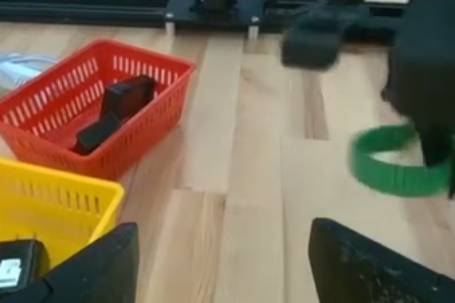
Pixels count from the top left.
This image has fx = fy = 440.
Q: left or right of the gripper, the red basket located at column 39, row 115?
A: Left.
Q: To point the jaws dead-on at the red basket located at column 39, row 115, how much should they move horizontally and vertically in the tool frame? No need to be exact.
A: Left: 14 cm, down: 3 cm.
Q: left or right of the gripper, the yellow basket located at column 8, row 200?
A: Left.
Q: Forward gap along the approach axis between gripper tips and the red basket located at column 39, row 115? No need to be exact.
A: ~28 cm.
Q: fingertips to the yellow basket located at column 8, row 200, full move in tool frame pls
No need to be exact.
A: Left: 14 cm, down: 7 cm, forward: 18 cm.
